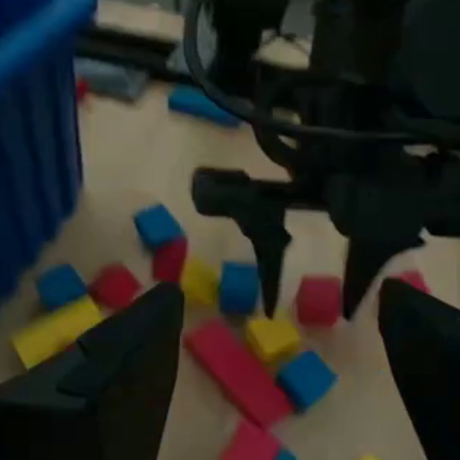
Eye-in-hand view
If a vertical line swept across the image from right to left, which would it hit last: the blue block seen at x=306, y=378 or the yellow block seen at x=58, y=327? The yellow block
Reading this photo left to right like a line of text, which comes first, the yellow block seen at x=58, y=327 or the blue block seen at x=306, y=378? The yellow block
